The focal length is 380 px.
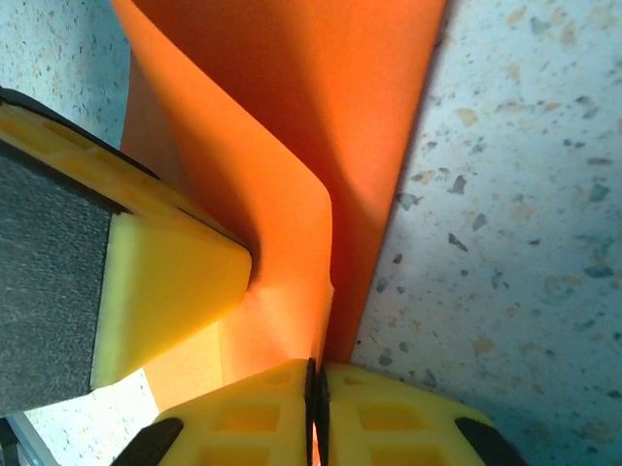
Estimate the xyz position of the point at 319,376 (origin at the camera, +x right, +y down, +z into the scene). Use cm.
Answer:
(0.2, 3.1, 8.5)

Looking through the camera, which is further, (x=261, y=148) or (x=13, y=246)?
(x=261, y=148)

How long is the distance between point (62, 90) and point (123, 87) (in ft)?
0.154

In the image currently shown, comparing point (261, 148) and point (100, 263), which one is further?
point (261, 148)

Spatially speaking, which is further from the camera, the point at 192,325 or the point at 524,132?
the point at 192,325

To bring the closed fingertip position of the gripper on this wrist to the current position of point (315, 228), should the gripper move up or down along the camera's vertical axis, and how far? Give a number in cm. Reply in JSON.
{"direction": "up", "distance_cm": 3.6}

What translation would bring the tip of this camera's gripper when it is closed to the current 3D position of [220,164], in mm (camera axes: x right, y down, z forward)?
(-25, -53, 3)

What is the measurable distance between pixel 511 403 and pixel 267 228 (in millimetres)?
61

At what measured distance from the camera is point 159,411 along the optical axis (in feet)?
0.461

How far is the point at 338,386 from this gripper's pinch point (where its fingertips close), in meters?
0.019

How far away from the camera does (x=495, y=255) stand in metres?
0.065

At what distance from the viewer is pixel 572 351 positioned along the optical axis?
0.060 meters

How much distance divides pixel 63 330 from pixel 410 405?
0.204ft

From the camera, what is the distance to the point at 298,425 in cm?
6.2

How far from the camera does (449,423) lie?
2.41 inches

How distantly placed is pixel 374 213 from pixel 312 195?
0.015 metres

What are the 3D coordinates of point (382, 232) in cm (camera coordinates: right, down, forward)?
(1.4, -0.1, 7.5)

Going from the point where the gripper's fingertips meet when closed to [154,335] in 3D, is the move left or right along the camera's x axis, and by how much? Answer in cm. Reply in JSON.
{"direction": "left", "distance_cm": 3.2}

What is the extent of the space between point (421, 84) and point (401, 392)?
0.056m

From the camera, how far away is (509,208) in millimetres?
62

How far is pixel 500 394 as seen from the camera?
0.068 meters

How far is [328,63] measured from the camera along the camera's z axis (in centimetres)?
7.4

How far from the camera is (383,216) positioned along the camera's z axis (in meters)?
0.074

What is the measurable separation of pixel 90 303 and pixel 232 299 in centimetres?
3.4

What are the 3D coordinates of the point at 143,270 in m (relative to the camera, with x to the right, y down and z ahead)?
(-0.030, 0.006, 0.067)
